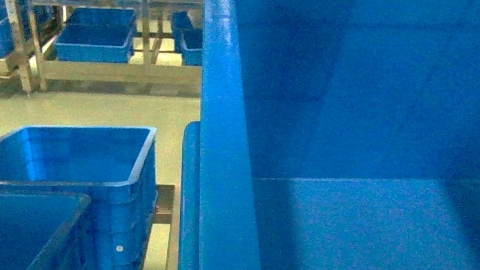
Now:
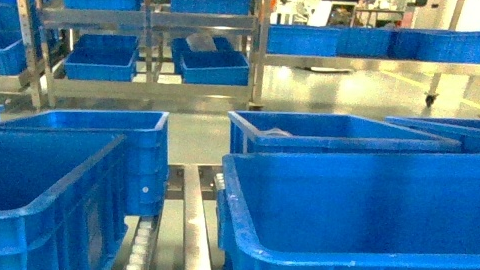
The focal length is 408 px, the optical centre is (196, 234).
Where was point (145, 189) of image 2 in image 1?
[119, 248]
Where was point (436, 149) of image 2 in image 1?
hidden
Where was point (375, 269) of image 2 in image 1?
out of view
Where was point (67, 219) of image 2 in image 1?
out of view
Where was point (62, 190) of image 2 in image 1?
out of view
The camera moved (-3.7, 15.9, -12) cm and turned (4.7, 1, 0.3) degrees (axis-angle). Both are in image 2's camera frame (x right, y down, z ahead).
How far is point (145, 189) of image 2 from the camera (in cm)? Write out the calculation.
In image 1: (119, 248)
Lens distortion: small
With the camera's turn undone = (119, 248) rotated by (-4.7, -1, -0.3) degrees = (111, 282)
Disparity in y = 282 - 189 = 93 px
Pixels from centre = 282 - 234 = 48 px
Depth = (focal length * move down - pixels from centre * move ahead) / disparity = (408 * 15.9 - 48 * (-12)) / 93 = (6487.2 - (-576)) / 93 = 7063.2 / 93 = 75.9 cm
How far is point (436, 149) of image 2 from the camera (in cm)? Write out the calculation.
In image 1: hidden, so can't triangulate
Estimated depth ~ 68.2 cm
